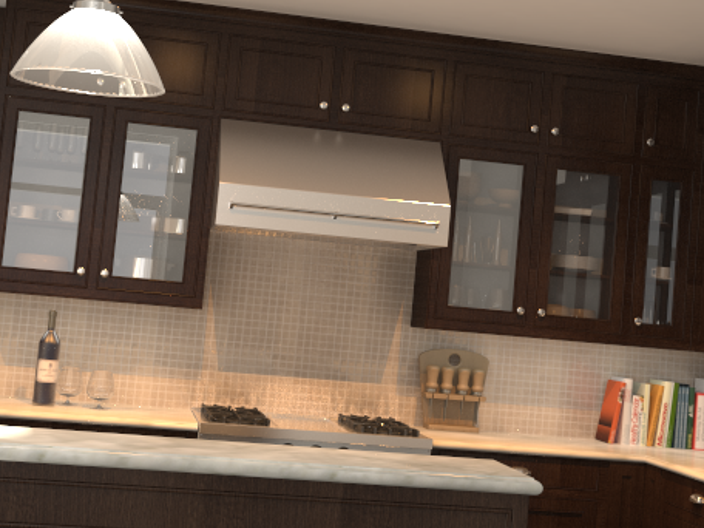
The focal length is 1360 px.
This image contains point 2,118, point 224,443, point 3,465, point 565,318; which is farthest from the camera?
point 565,318

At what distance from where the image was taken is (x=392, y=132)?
572cm

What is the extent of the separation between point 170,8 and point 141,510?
3387mm

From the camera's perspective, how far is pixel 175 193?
5579 millimetres

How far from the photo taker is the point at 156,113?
5.57m

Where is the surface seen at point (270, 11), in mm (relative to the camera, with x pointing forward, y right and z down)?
(5623, -337, -1050)

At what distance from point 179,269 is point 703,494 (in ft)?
7.29

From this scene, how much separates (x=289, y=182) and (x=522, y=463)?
145 cm

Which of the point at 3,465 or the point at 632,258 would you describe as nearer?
the point at 3,465

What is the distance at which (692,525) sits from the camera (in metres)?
5.08

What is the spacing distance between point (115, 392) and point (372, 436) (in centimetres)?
120

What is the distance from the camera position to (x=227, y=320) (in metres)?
5.90

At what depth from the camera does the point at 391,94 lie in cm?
573

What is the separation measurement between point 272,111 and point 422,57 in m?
0.68

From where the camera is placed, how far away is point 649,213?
5.90 m

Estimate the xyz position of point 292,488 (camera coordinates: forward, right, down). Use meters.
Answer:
(2.61, -0.11, 0.42)

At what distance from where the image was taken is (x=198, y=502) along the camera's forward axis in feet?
8.49

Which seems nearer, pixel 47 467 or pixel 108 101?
pixel 47 467

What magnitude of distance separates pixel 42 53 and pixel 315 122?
9.84ft

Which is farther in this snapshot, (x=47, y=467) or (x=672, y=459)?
(x=672, y=459)

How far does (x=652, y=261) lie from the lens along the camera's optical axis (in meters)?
5.91

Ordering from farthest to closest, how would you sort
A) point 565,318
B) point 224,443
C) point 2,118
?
point 565,318
point 2,118
point 224,443

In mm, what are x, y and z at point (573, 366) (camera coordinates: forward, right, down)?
(6145, 997, 459)
